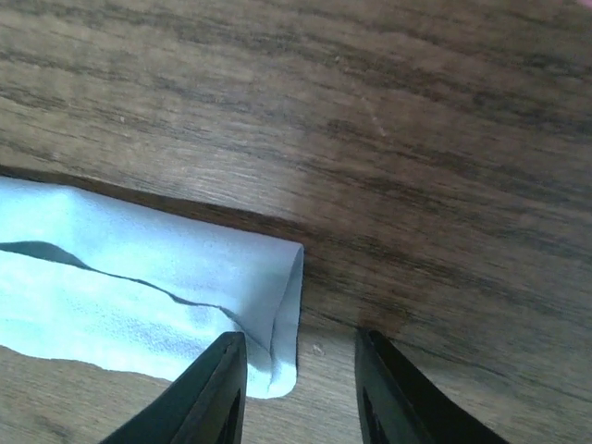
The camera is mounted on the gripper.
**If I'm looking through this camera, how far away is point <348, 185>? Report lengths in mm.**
approx. 81 millimetres

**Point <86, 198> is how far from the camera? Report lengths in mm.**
approx. 93 millimetres

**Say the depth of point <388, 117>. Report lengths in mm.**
approx. 74 millimetres

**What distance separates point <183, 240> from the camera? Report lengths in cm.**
approx. 9.2 centimetres

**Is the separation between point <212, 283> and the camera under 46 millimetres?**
no

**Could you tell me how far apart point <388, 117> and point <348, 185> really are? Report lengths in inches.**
approx. 0.7 inches

